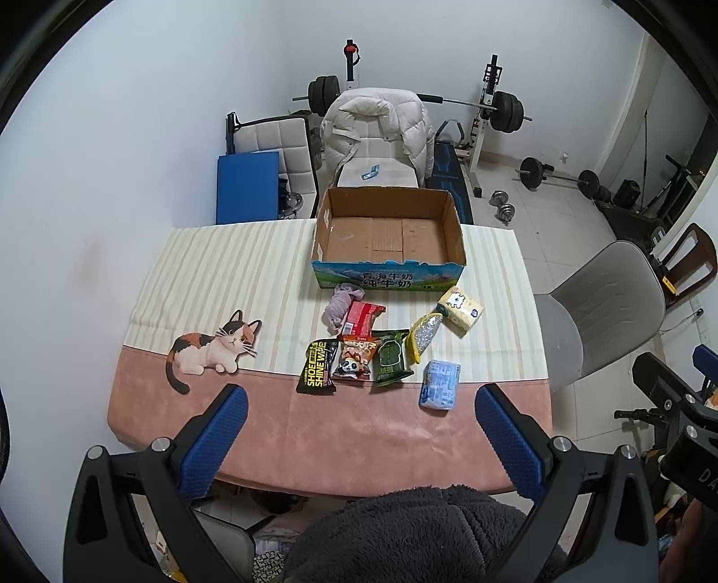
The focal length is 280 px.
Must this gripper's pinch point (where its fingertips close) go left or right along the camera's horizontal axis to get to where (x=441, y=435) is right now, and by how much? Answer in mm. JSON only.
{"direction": "right", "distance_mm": 174}

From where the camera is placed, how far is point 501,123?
1.480 metres

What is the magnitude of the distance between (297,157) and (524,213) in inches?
68.71

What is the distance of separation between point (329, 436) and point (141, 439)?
53.2cm

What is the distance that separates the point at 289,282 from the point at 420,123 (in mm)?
1195

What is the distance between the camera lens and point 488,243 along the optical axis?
0.758m

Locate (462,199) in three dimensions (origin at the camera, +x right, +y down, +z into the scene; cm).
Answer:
(69.7, -70.2, 168.7)

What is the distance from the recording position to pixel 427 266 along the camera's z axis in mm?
590

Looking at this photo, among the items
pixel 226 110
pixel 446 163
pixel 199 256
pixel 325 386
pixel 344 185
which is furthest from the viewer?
pixel 446 163

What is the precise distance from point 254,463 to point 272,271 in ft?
1.638

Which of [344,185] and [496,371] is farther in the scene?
[344,185]

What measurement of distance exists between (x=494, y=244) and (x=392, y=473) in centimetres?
68.4

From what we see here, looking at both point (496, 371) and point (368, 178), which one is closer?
point (496, 371)

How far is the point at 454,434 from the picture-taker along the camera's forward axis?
0.515 meters

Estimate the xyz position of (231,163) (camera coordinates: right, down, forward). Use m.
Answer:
(-0.602, -0.659, 1.079)

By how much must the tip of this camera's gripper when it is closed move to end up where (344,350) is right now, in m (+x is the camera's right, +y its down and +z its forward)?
(-0.033, 0.068, 0.465)

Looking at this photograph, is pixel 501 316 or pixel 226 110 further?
pixel 226 110

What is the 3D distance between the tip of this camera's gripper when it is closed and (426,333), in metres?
0.491

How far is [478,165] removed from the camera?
2120 mm

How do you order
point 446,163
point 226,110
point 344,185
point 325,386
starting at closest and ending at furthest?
point 325,386 < point 226,110 < point 344,185 < point 446,163

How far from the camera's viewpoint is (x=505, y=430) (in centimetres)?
8.9

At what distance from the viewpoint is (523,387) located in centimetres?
55.1

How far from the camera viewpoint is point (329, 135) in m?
1.360

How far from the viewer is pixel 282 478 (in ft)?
1.580

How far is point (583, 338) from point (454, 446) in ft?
2.758

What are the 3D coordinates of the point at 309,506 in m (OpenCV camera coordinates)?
(-0.219, 0.898, 0.963)

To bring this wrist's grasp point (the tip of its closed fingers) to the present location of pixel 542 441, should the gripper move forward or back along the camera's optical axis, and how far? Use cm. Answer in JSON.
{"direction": "back", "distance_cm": 5.9}
